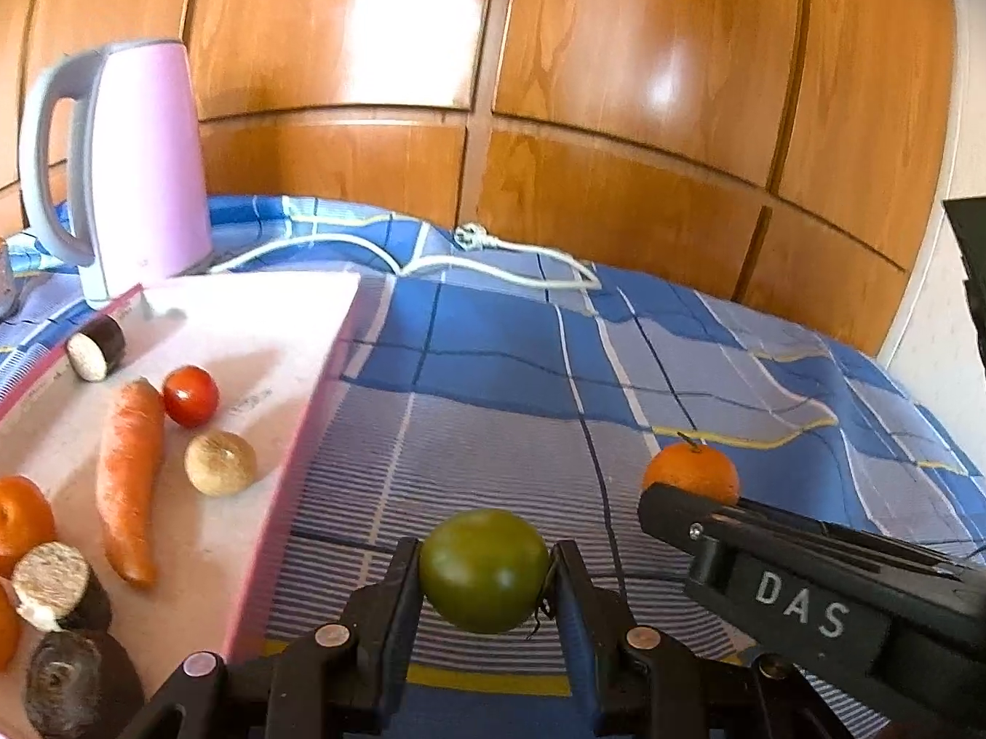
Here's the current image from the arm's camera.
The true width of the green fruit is 3 centimetres.
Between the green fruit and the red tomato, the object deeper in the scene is the red tomato.
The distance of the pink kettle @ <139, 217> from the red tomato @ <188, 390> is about 23 centimetres.
